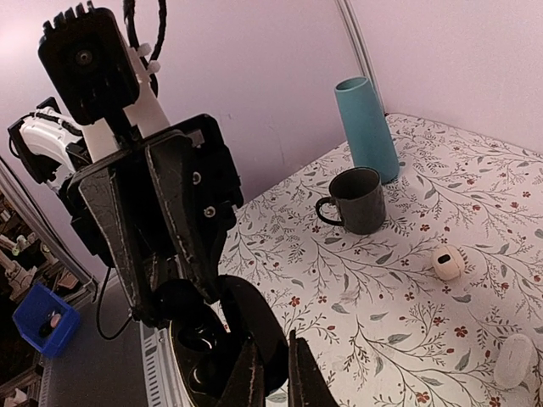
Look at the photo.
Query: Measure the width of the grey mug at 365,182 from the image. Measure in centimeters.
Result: 10.4 centimeters.
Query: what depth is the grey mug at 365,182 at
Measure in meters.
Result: 0.496 meters.
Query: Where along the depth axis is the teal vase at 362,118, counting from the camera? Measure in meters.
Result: 0.497 meters.
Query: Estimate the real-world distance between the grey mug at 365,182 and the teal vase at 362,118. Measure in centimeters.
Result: 11.9 centimeters.
